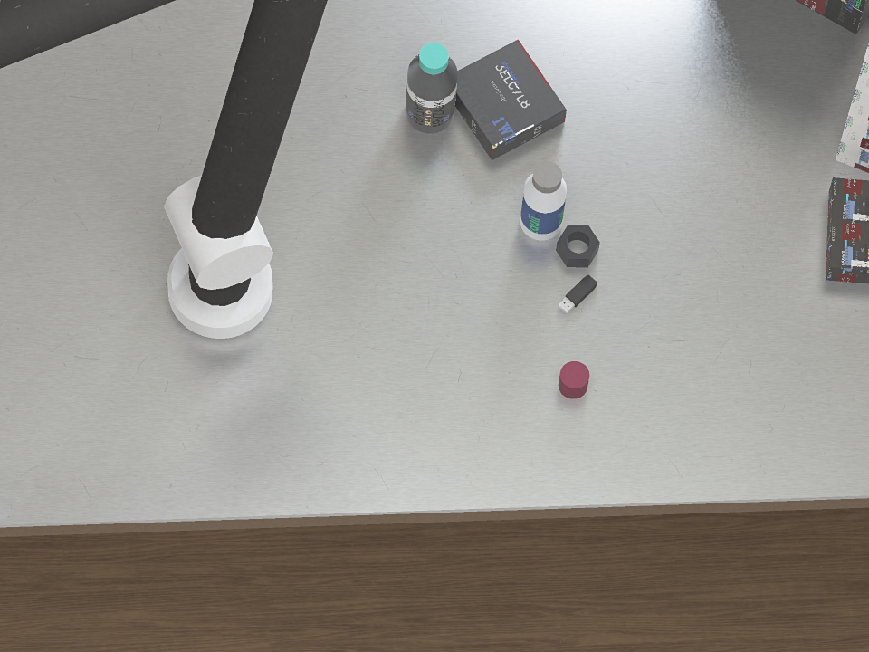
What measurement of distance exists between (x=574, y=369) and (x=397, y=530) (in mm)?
984

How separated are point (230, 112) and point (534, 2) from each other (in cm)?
61.3

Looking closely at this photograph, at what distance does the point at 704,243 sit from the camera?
13.594 feet

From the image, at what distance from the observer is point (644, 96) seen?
4.21m

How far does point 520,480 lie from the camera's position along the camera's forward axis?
4.03 meters

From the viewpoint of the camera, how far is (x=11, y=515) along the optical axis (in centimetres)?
399.2

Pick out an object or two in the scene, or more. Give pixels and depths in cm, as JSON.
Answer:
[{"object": "cylinder", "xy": [574, 379], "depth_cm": 404.4}, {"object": "box", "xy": [507, 100], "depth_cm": 417.0}]

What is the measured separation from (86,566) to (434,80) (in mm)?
1112

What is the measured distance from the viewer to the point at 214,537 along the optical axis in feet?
16.34

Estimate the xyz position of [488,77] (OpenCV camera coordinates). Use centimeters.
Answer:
(5.6, -26.0, 418.0)

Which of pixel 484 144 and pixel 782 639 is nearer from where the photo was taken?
pixel 484 144

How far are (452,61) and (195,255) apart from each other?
0.38 meters

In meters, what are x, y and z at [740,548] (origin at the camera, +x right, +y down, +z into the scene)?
(0.384, 0.278, 4.998)

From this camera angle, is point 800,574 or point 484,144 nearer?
point 484,144

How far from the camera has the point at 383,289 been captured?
4.11m

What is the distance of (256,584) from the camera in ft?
16.26

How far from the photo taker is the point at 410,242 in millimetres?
4132
